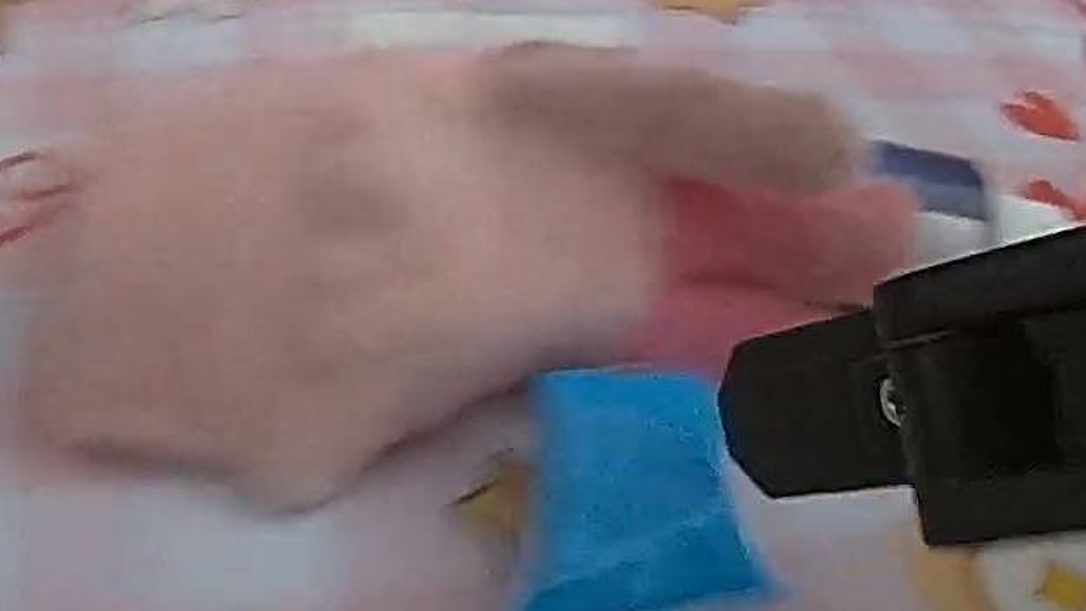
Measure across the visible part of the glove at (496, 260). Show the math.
Physical size ≈ 15.0 cm
Edge pixels: (28, 318), (914, 210)
Size in the image = √((914 - 28)² + (318 - 210)²) = 893 px
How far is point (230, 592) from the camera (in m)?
0.195
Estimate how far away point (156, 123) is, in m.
0.202
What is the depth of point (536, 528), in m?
0.181
